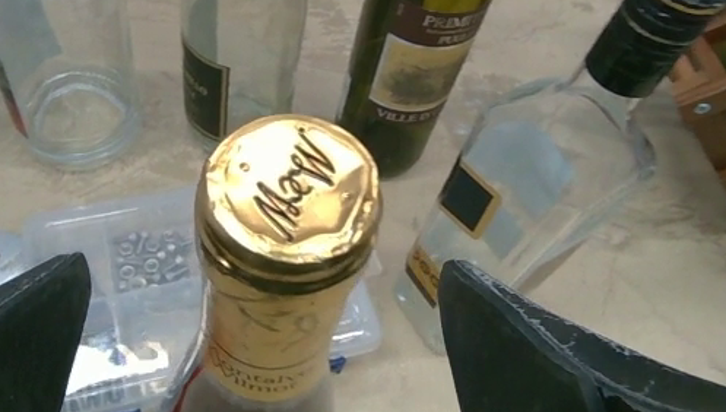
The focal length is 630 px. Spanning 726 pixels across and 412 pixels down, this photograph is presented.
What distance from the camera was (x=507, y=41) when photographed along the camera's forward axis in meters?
0.618

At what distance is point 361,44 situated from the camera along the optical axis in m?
0.409

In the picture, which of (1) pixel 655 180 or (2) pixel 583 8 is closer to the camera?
(1) pixel 655 180

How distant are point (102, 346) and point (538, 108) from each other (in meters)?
0.267

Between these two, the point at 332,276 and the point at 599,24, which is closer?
the point at 332,276

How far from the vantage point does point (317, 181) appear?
0.094m

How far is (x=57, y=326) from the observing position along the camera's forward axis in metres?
0.123

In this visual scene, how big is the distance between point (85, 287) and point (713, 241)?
518 millimetres

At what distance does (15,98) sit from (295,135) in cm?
36.2

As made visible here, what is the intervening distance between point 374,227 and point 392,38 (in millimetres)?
306

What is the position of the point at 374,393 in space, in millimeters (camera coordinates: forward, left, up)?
(411, -6, -118)

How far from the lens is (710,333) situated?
0.486m

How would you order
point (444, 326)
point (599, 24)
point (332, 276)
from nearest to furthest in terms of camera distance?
point (332, 276)
point (444, 326)
point (599, 24)

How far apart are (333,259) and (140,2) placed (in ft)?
1.792

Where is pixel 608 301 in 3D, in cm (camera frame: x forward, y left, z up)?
(48.4, -17.6, -6.8)

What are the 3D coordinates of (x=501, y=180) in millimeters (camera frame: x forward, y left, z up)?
(298, -63, 12)

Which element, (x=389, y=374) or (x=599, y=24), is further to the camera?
(x=599, y=24)

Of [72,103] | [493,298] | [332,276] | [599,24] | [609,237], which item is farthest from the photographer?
[599,24]

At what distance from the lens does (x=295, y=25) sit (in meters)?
0.393

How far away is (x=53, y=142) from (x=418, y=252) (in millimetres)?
264

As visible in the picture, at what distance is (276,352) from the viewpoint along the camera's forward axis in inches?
4.36

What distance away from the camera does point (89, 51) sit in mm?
376

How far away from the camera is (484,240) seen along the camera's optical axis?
0.328 m
